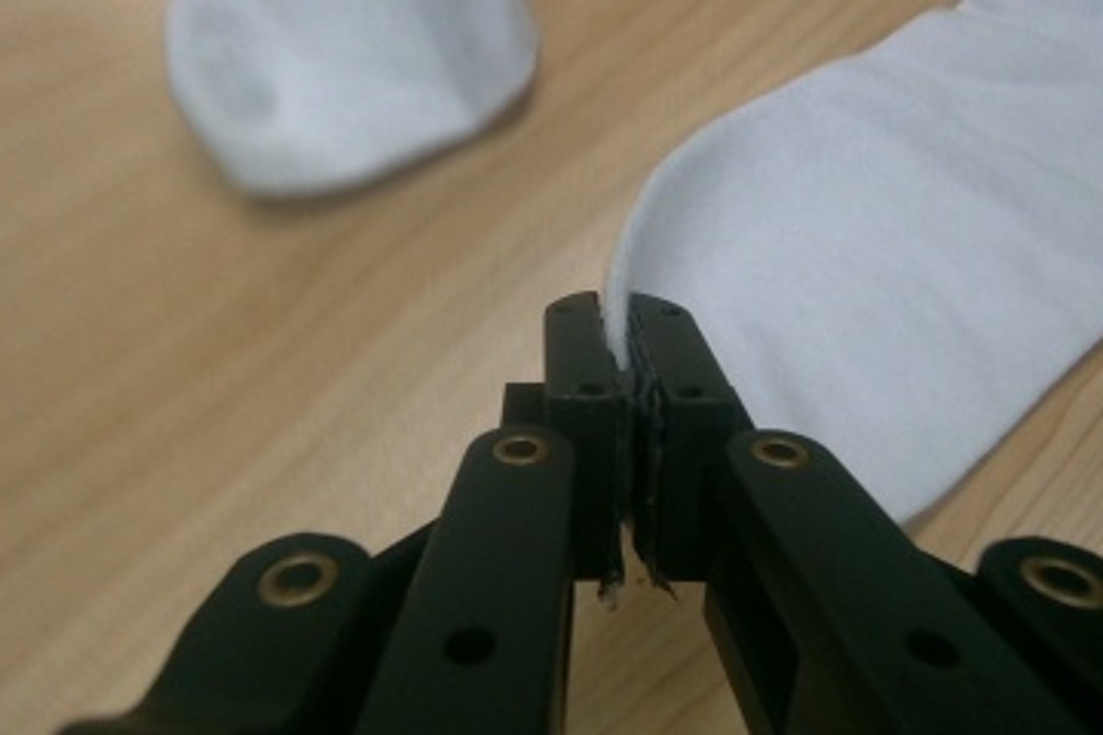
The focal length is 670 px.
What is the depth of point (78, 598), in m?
0.129
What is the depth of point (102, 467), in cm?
13.7
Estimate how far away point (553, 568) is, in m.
0.058
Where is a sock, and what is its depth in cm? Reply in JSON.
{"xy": [908, 228], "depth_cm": 15.1}
